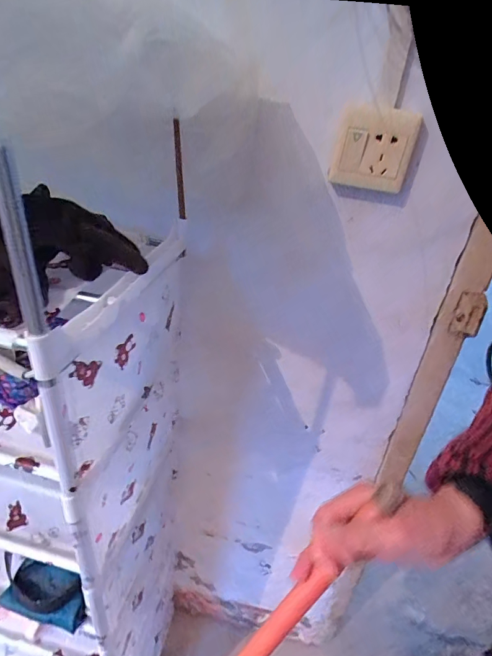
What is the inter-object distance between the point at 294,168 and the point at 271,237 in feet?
0.329

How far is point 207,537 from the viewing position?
85.9cm

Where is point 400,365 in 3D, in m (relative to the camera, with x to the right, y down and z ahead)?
(0.233, 0.056, 0.597)

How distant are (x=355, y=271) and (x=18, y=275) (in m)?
0.413

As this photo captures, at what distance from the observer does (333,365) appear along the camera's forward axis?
617 millimetres

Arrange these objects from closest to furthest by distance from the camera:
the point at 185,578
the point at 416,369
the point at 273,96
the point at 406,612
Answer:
the point at 273,96 < the point at 416,369 < the point at 185,578 < the point at 406,612

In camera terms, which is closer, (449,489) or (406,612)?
(449,489)

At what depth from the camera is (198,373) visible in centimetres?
69.0

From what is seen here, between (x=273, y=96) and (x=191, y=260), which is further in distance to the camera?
(x=191, y=260)

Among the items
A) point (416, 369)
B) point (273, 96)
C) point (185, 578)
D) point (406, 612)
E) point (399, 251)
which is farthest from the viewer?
point (406, 612)

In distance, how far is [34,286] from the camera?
289 millimetres

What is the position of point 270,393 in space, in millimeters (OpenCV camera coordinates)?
(41, 110, 667)

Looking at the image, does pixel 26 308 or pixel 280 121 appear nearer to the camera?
pixel 26 308

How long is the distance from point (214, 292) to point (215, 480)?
1.308ft

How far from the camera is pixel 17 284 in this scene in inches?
10.76

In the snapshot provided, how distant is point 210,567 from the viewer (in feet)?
2.999

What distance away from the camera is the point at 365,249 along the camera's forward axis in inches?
20.66

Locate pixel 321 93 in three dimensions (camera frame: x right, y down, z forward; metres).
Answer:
(0.088, -0.270, 0.455)

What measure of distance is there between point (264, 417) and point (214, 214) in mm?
361

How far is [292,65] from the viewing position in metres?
0.430

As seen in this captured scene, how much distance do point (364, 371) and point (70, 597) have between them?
52.9 centimetres

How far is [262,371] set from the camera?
0.652 metres

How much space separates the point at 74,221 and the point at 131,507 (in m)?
0.366
